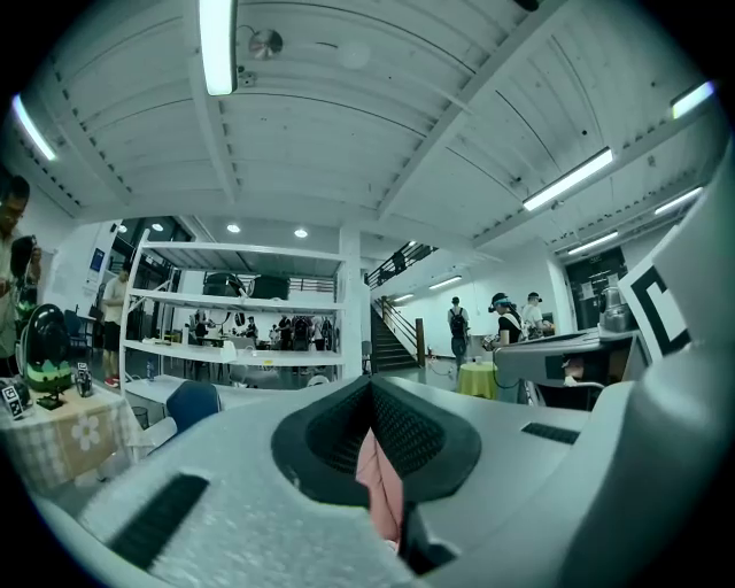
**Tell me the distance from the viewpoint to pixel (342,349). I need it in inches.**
Roughly 57.1 inches.

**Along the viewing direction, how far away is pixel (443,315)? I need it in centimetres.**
Roughly 444.6 centimetres.

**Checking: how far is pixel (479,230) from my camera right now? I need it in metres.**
Roughly 2.630 metres.

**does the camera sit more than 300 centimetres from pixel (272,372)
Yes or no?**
No.

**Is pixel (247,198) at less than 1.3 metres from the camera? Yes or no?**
No.

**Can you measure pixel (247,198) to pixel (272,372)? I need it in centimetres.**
Roughly 218.3 centimetres.

